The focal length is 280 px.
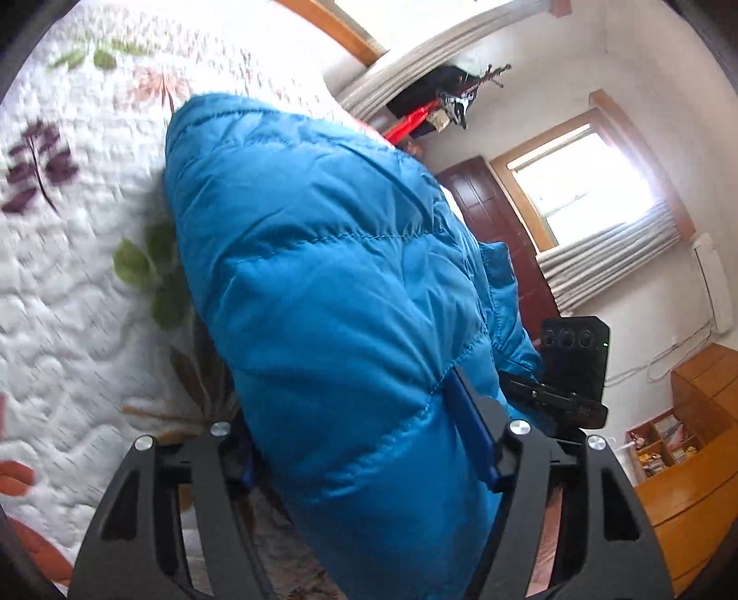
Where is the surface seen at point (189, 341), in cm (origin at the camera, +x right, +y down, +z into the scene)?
(-7.9, 1.6, 10.5)

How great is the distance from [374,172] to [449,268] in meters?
0.059

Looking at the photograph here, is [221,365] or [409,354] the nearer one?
[409,354]

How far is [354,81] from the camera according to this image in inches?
62.87

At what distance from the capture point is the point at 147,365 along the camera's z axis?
8.5cm

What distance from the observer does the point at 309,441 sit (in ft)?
0.248

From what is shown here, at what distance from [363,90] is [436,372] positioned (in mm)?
2164

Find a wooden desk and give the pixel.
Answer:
[692,485]

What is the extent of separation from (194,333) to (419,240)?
112 mm

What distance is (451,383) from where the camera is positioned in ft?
0.333

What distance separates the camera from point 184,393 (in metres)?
0.094

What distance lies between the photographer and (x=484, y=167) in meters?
2.259

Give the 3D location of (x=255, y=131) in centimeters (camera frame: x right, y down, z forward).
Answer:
(-5.8, -8.6, 11.4)

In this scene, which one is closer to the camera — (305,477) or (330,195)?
(305,477)

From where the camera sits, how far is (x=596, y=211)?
186.9cm

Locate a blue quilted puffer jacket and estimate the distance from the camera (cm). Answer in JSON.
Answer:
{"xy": [332, 286], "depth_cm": 8.8}

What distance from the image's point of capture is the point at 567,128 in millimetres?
1794

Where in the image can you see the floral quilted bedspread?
[79, 296]

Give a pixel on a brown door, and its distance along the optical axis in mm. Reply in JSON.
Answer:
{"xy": [498, 217], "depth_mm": 2192}

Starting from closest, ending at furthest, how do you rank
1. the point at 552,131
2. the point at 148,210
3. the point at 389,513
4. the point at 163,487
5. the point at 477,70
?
the point at 163,487 < the point at 389,513 < the point at 148,210 < the point at 477,70 < the point at 552,131

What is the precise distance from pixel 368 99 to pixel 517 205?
1.553 m
